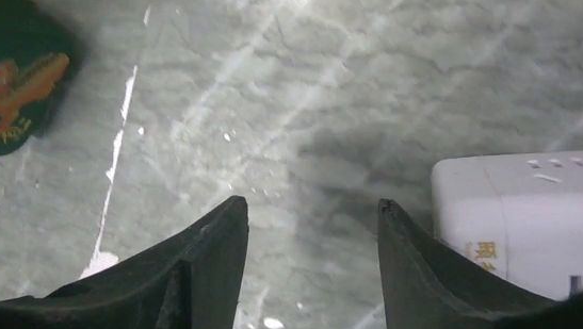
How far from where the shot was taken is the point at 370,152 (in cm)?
16.9

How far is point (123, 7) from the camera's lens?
178 millimetres

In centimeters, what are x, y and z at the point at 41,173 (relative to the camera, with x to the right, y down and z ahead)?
(-10.8, 0.3, 20.9)

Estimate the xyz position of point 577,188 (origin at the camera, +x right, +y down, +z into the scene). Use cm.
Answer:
(7.2, 0.6, 11.0)

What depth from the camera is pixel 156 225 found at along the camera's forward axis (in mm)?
201

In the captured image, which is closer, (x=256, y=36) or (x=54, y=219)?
(x=256, y=36)

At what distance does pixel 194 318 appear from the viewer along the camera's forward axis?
0.09 metres

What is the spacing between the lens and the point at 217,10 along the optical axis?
0.556 ft

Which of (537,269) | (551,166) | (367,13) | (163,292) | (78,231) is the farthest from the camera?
(78,231)

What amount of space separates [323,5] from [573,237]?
107 mm

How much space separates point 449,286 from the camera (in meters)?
0.08

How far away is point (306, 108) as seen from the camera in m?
0.17

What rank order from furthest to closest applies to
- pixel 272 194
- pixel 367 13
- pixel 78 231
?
pixel 78 231, pixel 272 194, pixel 367 13

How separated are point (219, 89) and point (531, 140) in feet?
0.38

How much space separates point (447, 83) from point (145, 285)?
119 millimetres

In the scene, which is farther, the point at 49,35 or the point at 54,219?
the point at 54,219

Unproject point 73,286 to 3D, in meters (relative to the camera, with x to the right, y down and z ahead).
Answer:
(-0.036, 0.020, 0.081)

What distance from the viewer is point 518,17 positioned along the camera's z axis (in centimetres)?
14.4

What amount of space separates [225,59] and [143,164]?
0.06 m

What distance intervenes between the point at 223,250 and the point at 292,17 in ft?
0.29

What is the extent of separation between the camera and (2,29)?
0.15m

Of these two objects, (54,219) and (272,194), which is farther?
(54,219)

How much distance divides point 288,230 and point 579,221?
108 mm
